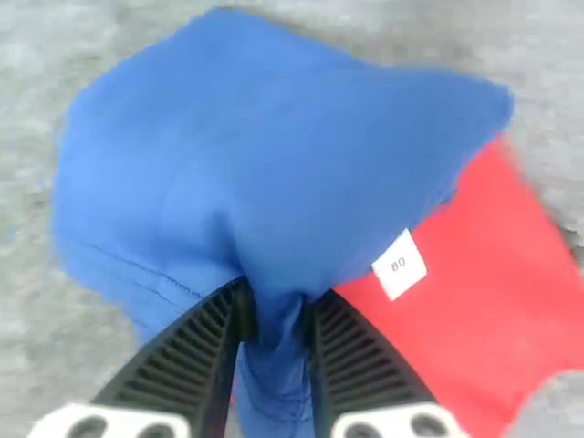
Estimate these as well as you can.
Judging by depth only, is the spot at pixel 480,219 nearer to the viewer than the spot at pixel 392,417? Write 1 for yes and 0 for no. 0
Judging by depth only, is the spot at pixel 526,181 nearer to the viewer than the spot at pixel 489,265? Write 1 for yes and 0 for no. 0
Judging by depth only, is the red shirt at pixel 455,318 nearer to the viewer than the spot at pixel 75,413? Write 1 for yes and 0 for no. 0
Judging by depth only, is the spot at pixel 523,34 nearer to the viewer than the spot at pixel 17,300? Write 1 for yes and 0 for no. 0
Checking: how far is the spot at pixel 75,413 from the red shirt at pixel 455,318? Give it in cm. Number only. 18.1
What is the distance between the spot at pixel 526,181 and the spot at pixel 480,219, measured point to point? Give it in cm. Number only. 6.6
